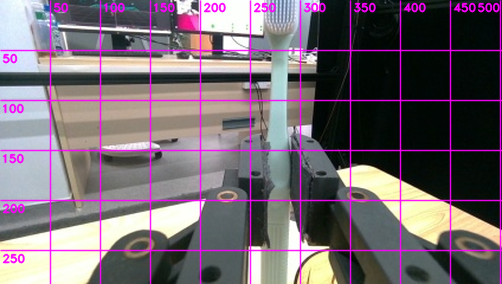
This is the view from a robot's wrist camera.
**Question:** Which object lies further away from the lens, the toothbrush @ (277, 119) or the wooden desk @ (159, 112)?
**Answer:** The wooden desk

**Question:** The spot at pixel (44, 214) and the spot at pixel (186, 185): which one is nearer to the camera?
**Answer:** The spot at pixel (44, 214)

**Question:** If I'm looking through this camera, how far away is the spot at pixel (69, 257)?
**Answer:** 0.29 metres

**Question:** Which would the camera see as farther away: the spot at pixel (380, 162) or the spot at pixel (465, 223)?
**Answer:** The spot at pixel (380, 162)

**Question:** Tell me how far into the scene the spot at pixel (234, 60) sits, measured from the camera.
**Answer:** 1.54 metres

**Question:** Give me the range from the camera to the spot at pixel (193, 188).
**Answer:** 1.54 metres

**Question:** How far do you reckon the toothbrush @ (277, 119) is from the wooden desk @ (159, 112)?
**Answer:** 1.34 metres

